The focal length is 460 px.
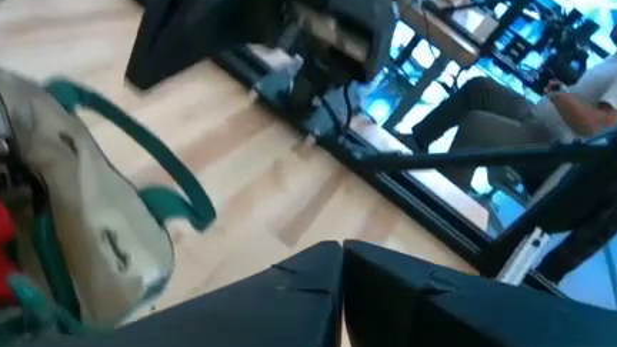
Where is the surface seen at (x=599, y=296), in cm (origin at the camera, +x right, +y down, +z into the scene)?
(172.9, 73.2, 274.7)

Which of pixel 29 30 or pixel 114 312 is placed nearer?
pixel 114 312

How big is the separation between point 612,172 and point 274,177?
15.92 inches

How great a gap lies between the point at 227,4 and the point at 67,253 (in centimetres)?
17.2

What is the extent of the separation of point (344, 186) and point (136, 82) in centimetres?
45.2

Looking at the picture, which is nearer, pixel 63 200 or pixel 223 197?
pixel 63 200

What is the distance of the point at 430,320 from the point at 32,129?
28.1cm

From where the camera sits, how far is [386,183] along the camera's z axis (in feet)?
2.23

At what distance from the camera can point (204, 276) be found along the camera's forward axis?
0.42 m

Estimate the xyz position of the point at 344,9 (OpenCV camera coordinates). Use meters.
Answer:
(0.016, -0.074, 0.210)

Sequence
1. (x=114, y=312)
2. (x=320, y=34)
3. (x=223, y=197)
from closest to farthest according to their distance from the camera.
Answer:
(x=320, y=34) → (x=114, y=312) → (x=223, y=197)

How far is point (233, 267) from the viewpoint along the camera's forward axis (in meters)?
0.45

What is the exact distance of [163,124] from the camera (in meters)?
0.54

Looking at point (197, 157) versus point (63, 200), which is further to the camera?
point (197, 157)

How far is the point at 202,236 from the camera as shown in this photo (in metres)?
0.46

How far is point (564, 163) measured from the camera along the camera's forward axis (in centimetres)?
58.2

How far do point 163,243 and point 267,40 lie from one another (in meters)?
0.13

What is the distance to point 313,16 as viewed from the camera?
22.0cm

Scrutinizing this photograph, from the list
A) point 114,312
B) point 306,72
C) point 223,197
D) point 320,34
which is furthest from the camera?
point 306,72

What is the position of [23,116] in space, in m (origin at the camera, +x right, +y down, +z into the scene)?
(-0.170, -0.034, 0.271)

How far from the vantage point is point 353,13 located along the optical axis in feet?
0.69

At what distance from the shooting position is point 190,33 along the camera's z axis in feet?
0.71

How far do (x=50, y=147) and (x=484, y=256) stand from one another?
0.58m
